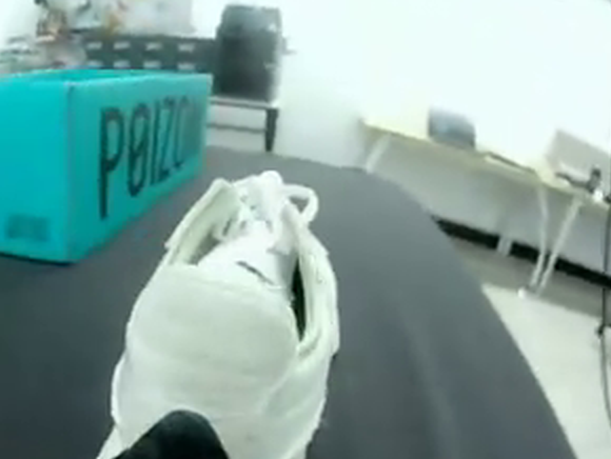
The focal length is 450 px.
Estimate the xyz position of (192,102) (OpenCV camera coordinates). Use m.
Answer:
(-0.147, -0.181, 0.585)

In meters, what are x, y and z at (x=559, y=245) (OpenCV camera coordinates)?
(1.770, 0.007, 2.753)

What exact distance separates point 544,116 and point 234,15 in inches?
89.65

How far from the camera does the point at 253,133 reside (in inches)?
122.51

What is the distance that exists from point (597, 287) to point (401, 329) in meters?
4.002

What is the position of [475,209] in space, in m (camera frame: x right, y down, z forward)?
(1.319, -0.207, 3.312)

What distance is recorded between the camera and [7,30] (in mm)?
2844

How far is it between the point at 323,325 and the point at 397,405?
12.0 cm

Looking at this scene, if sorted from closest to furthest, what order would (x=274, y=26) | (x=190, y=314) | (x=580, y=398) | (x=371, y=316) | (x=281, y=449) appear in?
(x=190, y=314)
(x=281, y=449)
(x=371, y=316)
(x=580, y=398)
(x=274, y=26)

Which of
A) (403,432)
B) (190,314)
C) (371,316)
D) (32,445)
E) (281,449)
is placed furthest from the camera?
(371,316)

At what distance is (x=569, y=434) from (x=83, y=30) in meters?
3.843

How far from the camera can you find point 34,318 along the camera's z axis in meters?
0.261

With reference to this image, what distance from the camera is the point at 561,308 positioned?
2.695 metres

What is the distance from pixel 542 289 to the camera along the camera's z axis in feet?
9.180

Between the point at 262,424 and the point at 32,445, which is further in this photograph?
the point at 32,445

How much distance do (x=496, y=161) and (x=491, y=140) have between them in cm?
47.9

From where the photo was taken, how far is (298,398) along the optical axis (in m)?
0.141

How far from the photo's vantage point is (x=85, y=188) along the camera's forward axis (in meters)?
0.341

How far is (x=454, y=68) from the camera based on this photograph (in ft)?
9.578

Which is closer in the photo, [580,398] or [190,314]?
[190,314]

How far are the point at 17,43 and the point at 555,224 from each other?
4375 mm

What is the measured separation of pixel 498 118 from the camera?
9.885 ft

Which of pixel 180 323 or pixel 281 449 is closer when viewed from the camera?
pixel 180 323
